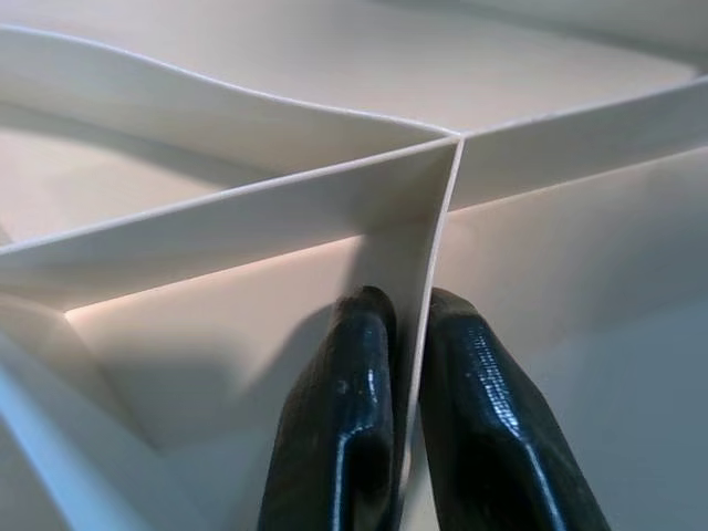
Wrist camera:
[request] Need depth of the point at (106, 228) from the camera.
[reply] approx. 3.4 inches
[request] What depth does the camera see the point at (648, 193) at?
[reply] approx. 4.9 inches
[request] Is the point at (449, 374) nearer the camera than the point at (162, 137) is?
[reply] yes
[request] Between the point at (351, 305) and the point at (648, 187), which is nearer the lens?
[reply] the point at (351, 305)
